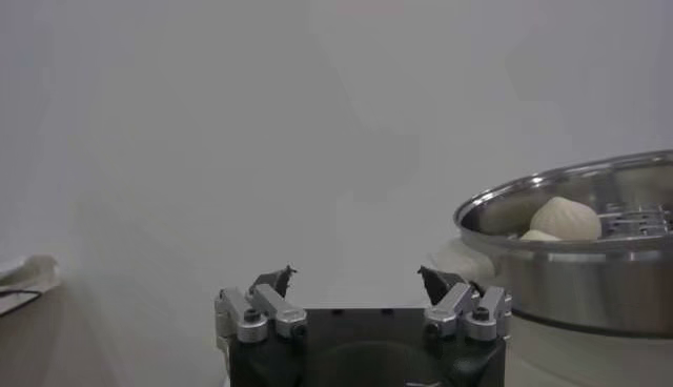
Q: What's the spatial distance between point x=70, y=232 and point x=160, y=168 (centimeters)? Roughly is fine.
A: Around 20 centimeters, point to point.
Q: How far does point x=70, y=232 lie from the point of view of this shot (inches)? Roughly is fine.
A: Looks like 24 inches.
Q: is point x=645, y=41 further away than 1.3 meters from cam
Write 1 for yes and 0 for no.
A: 0
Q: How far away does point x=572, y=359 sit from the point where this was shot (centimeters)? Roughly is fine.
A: 28 centimeters from the camera.
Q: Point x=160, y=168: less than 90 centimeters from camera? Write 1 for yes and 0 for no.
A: 1
